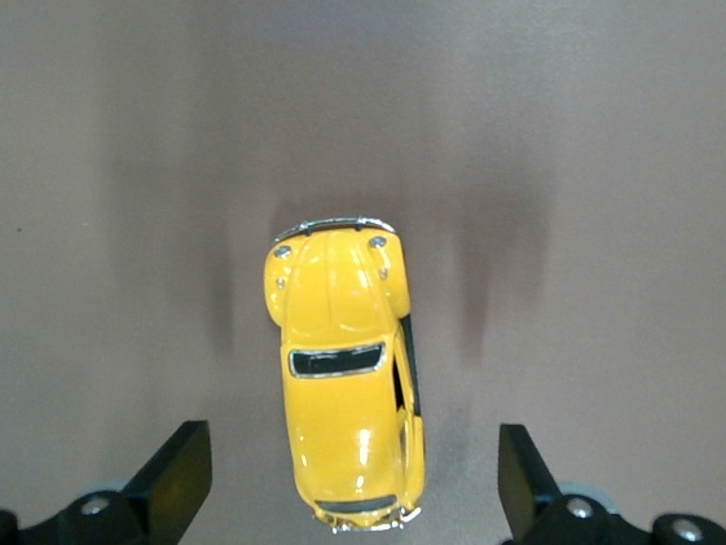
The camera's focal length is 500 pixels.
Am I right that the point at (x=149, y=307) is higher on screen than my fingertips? yes
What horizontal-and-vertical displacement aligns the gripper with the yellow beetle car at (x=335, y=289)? 0.7 cm to the left and 4.9 cm up
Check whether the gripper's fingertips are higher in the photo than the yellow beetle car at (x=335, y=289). no
